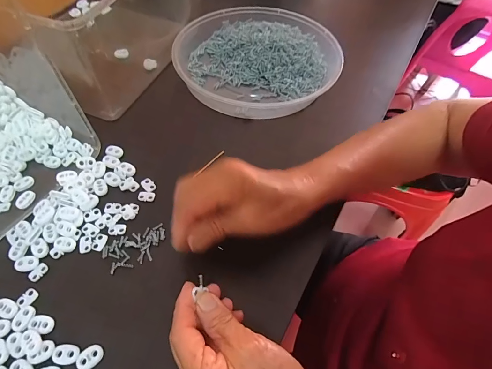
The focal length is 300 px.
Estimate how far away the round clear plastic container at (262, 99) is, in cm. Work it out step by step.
Edges: (171, 62), (343, 62)
Physical span ≈ 25.1 cm
Span in pixels = 343 - 171 = 172 px
Distance from the camera = focal length * physical span / span in pixels = 300 * 25.1 / 172 = 43.8 cm
